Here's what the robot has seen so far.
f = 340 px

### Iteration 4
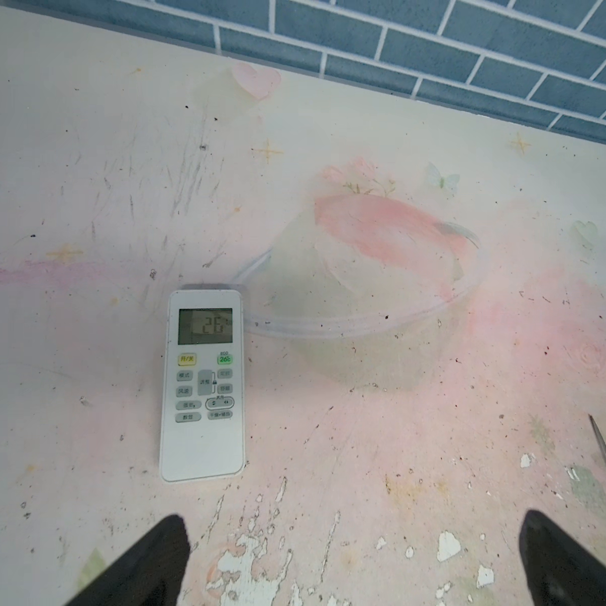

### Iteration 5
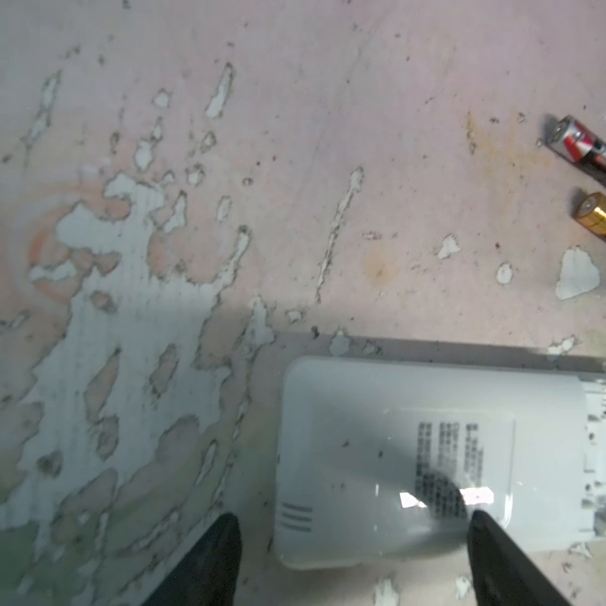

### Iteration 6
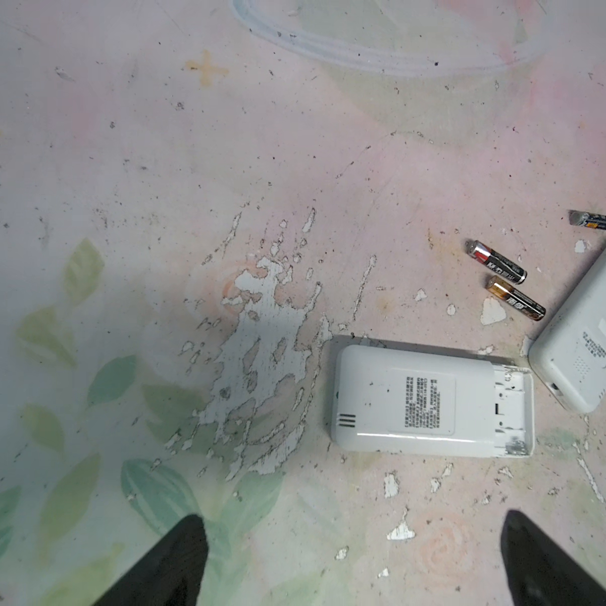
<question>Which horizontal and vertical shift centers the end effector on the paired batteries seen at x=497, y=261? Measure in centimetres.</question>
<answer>right: 10.3, then up: 2.4</answer>
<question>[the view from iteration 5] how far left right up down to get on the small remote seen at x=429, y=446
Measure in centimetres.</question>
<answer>right: 2.3, then up: 1.8</answer>
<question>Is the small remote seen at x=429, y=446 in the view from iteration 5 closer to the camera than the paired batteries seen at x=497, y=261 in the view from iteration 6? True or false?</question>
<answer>True.</answer>
